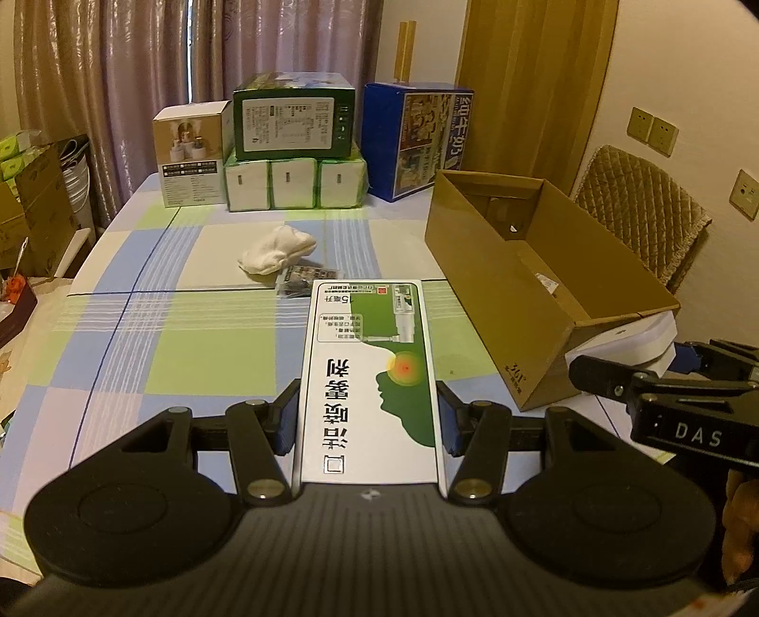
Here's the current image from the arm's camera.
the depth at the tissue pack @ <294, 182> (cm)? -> 58.3 cm.
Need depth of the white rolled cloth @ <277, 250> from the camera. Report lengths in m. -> The white rolled cloth @ <277, 250> sits about 0.450 m away.
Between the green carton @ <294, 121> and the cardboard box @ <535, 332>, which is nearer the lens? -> Should be the cardboard box.
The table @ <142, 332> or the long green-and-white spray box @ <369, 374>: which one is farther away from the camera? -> Looks like the table.
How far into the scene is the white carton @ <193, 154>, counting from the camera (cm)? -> That's 53.5 cm.
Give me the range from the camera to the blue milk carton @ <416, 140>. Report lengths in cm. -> That's 62.7 cm.
